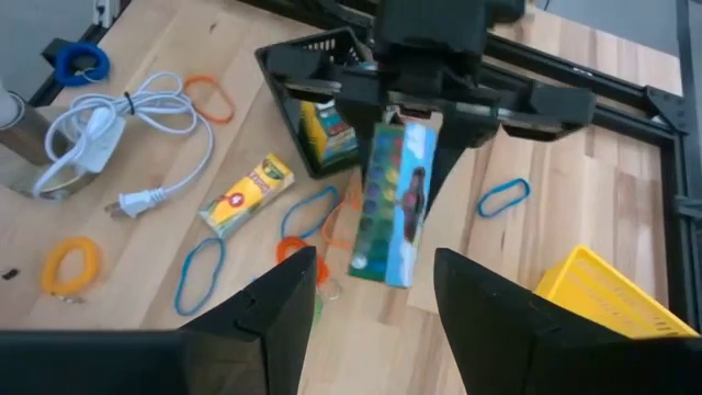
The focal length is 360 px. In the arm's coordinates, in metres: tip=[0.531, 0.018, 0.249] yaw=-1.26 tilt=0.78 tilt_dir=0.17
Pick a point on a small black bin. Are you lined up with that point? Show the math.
Small black bin: pixel (337, 43)
Spot straight below the gripper: (359, 285)
Offset right in the image: about 0.002 m
Offset up in the image: about 0.299 m
Image right, in the arm's axes = (cos(yaw), sin(yaw)) = (cos(-1.26), sin(-1.26)) = (0.306, -0.952)
Image up, in the arm's axes = (-sin(yaw), cos(yaw)) = (0.952, 0.306)
Move = offset right * image right + offset up * image up = 0.002 * (0.306, -0.952) + 0.299 * (0.952, 0.306) = (0.285, 0.090) m
New position = tip + move = (0.531, 0.018) + (0.285, 0.090) = (0.816, 0.108) m
Length of the move = sqrt(0.285^2 + 0.090^2) = 0.299 m
Lined up (within 0.02 m)? 0.299 >= 0.02, so no
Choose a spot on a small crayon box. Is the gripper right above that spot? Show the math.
Small crayon box: pixel (227, 212)
Spot straight below the gripper: (359, 285)
Offset right in the image: about -0.098 m
Offset up in the image: about 0.099 m
Image right, in the arm's axes = (cos(yaw), sin(yaw)) = (cos(-1.26), sin(-1.26)) = (0.306, -0.952)
Image up, in the arm's axes = (-sin(yaw), cos(yaw)) = (0.952, 0.306)
Move = offset right * image right + offset up * image up = -0.098 * (0.306, -0.952) + 0.099 * (0.952, 0.306) = (0.064, 0.124) m
New position = tip + move = (0.531, 0.018) + (0.064, 0.124) = (0.595, 0.142) m
Length of the move = sqrt(0.064^2 + 0.124^2) = 0.140 m
Lined up (within 0.02 m)? 0.140 >= 0.02, so no
